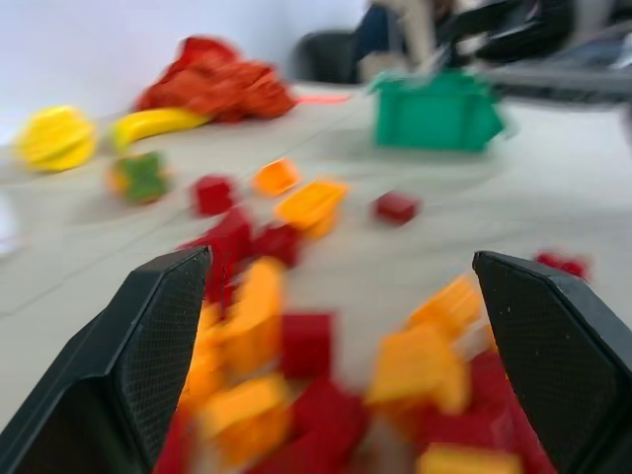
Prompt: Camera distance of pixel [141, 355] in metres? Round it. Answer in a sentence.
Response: In camera coordinates, pixel [141, 355] has a depth of 0.06 m.

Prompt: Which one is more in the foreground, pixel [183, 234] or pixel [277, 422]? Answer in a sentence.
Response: Of the two, pixel [183, 234] and pixel [277, 422], the one nearest the camera is pixel [277, 422].

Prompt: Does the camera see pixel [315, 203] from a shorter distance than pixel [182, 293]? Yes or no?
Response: no

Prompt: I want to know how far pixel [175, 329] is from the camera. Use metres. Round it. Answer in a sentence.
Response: The depth of pixel [175, 329] is 0.08 m.

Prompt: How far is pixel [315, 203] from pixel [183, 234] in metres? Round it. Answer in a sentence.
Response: The distance from pixel [315, 203] to pixel [183, 234] is 0.12 m.

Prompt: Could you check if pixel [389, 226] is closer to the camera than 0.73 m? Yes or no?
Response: yes

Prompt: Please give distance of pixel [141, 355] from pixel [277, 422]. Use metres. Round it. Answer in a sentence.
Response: Pixel [141, 355] and pixel [277, 422] sit about 0.11 m from each other.

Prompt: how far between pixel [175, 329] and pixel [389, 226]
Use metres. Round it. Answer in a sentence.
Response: The distance of pixel [175, 329] from pixel [389, 226] is about 0.27 m.

